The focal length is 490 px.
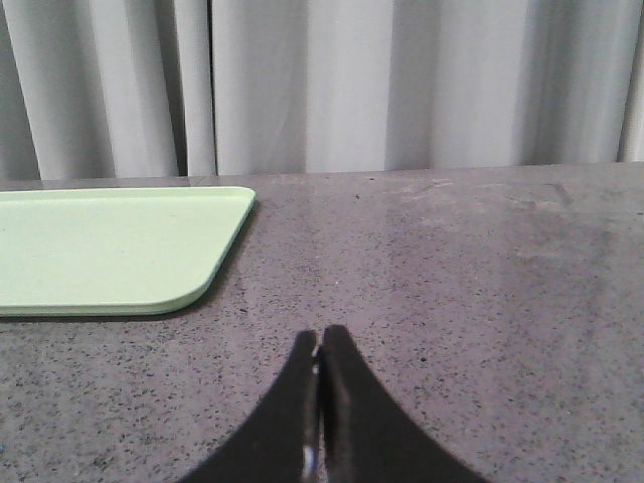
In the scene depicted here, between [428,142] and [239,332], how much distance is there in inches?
17.40

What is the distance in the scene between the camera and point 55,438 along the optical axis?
0.23 meters

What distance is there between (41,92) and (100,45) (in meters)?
0.10

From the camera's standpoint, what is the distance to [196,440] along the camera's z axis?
23.0 centimetres

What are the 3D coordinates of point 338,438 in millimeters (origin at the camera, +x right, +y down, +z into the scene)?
(3, 31, 74)

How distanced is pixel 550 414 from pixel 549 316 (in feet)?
0.30

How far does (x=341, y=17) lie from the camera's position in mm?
599

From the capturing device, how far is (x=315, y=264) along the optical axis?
1.312 feet

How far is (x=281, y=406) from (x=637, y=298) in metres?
0.33

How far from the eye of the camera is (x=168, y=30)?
24.54 inches

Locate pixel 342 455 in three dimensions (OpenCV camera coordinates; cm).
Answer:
(0.3, 3.1, 6.8)

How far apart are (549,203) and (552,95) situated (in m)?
0.20

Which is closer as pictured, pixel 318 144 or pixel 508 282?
pixel 508 282

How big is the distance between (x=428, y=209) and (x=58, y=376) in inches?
14.25

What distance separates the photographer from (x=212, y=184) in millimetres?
636

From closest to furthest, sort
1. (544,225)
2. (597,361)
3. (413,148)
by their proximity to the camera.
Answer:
1. (597,361)
2. (544,225)
3. (413,148)

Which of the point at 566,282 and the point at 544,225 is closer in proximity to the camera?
the point at 566,282

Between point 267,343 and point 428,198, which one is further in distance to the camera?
point 428,198

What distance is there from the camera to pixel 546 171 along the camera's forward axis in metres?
0.63

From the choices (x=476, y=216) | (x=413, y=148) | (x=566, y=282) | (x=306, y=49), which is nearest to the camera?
(x=566, y=282)

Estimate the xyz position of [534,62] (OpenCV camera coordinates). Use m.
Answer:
(0.265, -0.205, 0.614)

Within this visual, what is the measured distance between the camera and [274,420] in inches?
2.99

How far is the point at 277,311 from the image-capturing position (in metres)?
0.33
